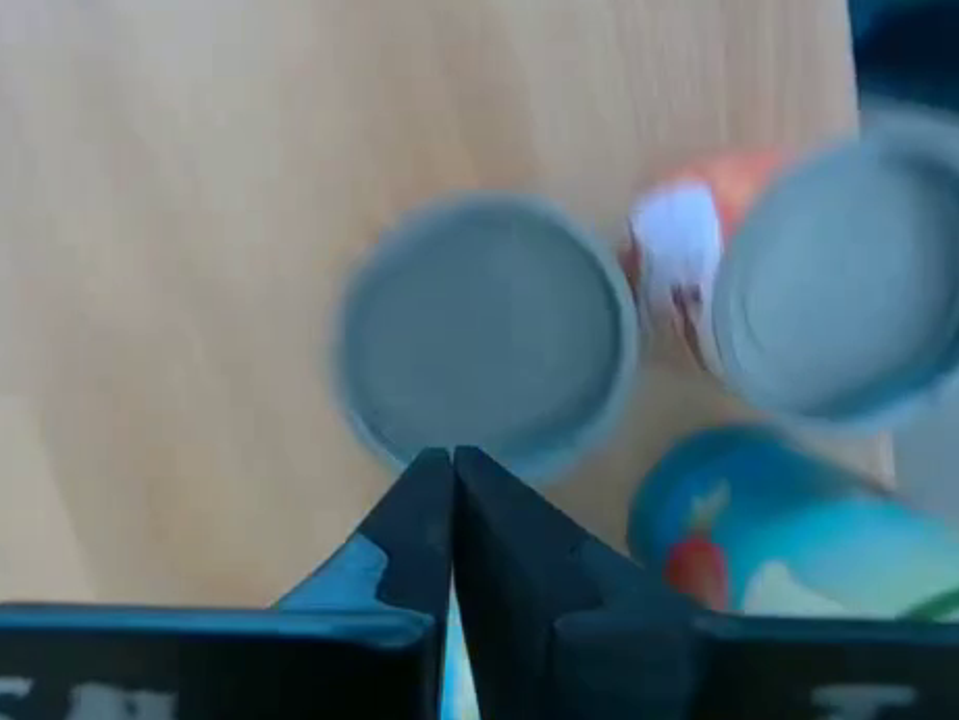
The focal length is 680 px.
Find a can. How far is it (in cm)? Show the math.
Location: (820, 261)
Edges: (804, 160), (840, 428)
Size in the image = √((840 − 804)² + (428 − 160)²) = 270 px
True size ≈ 6.0 cm
Depth = focal length × true size ÷ size in the image = 680 × 6.0 ÷ 270 = 15.1 cm
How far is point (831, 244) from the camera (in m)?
0.144
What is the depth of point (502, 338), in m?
0.145
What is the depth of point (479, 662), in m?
0.087
